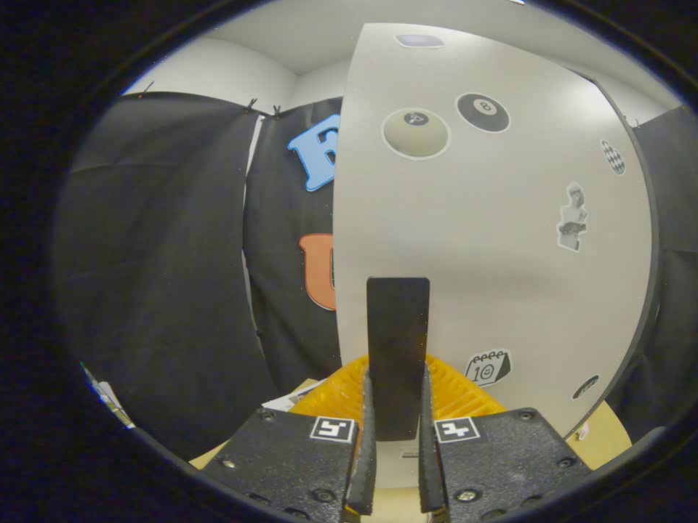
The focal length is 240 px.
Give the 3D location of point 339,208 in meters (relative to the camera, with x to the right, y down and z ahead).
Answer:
(-0.007, -0.040, 0.155)

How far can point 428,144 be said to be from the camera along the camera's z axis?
14.7 cm

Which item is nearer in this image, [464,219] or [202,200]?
[464,219]

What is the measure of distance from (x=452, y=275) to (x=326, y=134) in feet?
2.920

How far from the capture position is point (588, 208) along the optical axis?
0.124 m

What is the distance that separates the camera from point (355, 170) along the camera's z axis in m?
0.155

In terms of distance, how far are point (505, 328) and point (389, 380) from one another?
0.345 feet

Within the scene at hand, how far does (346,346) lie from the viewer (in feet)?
0.521

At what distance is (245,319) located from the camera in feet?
3.157

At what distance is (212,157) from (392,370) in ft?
4.023

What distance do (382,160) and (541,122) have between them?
6.44 inches

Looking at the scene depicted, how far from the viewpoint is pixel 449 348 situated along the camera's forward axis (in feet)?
0.506

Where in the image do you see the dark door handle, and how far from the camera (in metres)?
(398, 349), 0.120 metres

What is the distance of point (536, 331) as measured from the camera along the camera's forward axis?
5.70 inches

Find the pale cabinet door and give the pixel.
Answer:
(504, 239)

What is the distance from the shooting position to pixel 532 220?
14.0cm

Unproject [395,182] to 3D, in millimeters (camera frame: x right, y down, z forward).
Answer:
(29, -62, 152)

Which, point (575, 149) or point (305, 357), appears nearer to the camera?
point (575, 149)
